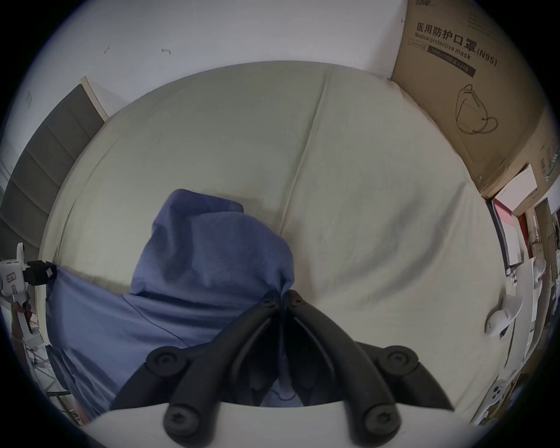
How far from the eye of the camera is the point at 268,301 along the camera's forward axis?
89mm

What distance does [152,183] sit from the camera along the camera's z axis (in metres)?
0.171

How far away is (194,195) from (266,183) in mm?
72

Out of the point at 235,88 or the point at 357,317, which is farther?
the point at 235,88

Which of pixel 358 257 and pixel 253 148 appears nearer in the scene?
pixel 358 257

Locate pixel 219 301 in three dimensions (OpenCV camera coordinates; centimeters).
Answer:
(-4.9, 6.3, 12.1)

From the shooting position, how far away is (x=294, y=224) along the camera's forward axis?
5.57 inches

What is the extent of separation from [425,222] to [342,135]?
0.496 feet

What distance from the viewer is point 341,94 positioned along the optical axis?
255mm

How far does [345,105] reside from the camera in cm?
23.3

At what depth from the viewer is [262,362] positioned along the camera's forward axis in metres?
0.062

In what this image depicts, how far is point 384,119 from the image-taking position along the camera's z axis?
22.0 centimetres

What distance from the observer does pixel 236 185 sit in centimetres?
16.0

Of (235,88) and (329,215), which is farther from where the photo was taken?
(235,88)

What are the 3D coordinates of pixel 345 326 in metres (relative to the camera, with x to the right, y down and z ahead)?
(0.051, 0.079, 0.106)

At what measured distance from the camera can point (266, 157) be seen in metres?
0.175

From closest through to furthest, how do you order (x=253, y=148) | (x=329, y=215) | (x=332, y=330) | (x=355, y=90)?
(x=332, y=330)
(x=329, y=215)
(x=253, y=148)
(x=355, y=90)

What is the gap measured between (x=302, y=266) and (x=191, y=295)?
98 mm

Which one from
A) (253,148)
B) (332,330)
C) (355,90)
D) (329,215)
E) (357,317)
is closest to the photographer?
(332,330)

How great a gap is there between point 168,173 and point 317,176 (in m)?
0.183

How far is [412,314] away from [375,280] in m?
0.056

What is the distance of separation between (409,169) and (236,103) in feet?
0.976

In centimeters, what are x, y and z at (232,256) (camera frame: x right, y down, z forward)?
(-3.8, 2.6, 12.7)
